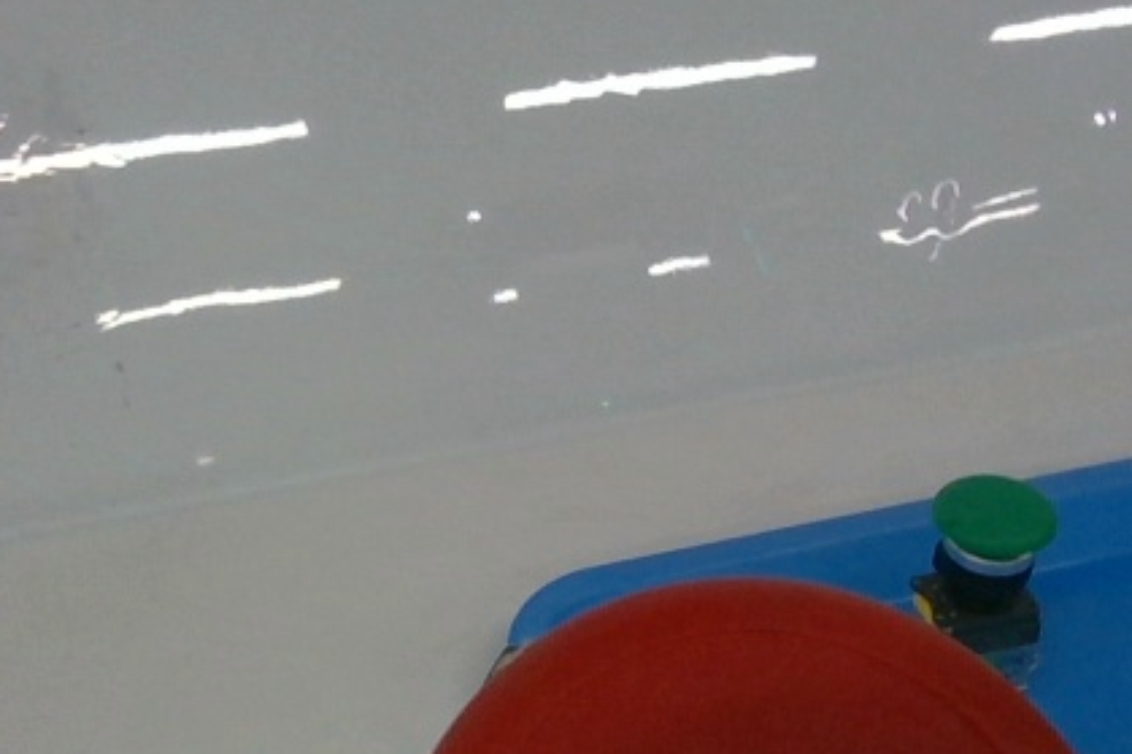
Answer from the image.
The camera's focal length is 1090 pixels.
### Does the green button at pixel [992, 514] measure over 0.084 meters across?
No

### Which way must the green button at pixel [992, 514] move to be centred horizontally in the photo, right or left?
Left

